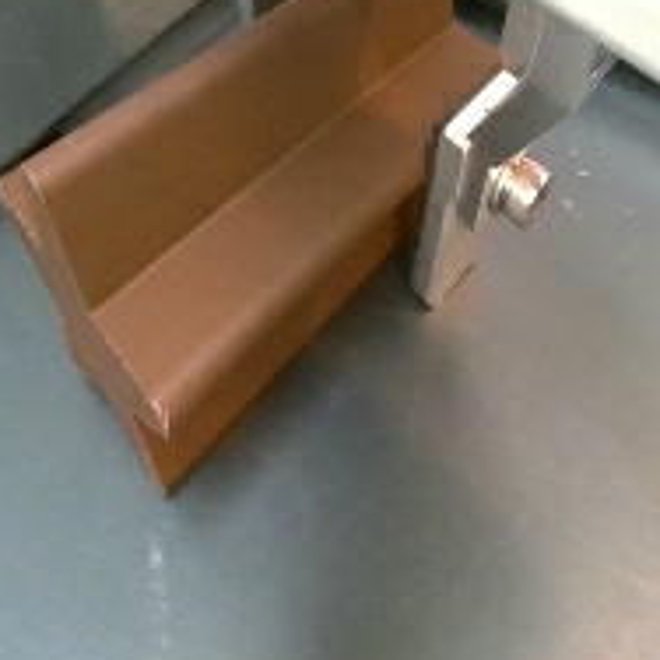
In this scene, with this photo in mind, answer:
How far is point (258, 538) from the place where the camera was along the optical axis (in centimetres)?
10.6

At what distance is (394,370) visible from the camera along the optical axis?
0.126m

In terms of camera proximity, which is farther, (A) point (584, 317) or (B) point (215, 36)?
(B) point (215, 36)

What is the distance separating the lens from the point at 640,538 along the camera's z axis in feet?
0.359

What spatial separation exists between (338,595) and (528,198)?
72 millimetres

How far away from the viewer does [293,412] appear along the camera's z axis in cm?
12.0

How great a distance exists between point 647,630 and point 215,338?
87 mm

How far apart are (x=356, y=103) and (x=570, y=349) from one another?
0.067 metres

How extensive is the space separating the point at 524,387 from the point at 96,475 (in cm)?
9.3

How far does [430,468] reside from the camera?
115 mm

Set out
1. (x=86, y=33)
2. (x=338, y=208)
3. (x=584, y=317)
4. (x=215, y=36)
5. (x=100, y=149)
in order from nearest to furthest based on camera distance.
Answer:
(x=100, y=149), (x=338, y=208), (x=584, y=317), (x=86, y=33), (x=215, y=36)

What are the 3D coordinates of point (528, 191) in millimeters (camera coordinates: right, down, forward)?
(43, -22, 118)

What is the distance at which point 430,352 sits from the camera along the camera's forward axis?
0.129 meters

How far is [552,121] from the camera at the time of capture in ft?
0.340

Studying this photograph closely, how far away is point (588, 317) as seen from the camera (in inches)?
5.34

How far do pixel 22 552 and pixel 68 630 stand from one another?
1.5 cm

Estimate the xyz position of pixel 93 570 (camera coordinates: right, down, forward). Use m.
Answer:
(-0.044, 0.033, 0.102)

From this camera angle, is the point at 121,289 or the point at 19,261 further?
the point at 19,261

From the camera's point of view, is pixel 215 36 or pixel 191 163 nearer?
pixel 191 163

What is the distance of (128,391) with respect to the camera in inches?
3.88

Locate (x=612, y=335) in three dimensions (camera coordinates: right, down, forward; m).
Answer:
(0.068, 0.001, 0.133)

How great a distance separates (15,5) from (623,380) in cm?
17.3

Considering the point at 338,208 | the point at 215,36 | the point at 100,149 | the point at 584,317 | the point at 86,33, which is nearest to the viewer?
the point at 100,149
